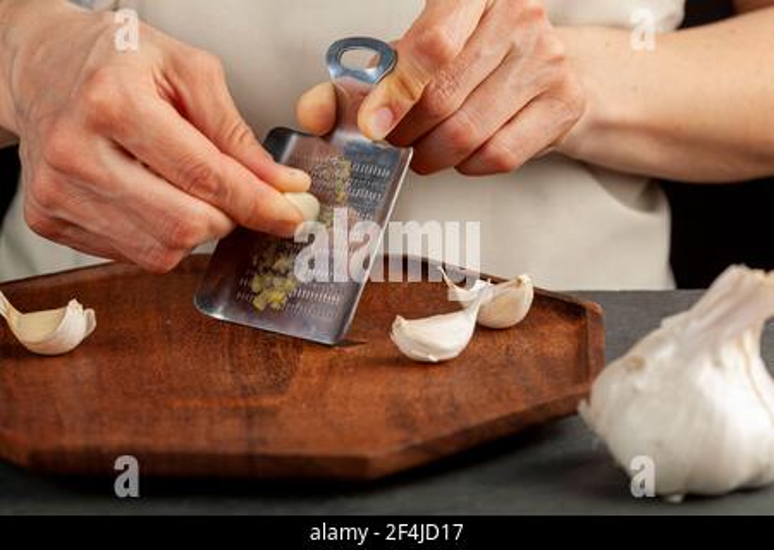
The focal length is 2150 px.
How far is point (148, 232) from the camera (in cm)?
87.8
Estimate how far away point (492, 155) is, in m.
0.932
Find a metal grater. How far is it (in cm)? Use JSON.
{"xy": [344, 203], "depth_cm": 87.9}
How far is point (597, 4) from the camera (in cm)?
103.3
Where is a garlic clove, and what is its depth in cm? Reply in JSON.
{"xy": [497, 299], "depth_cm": 87.8}
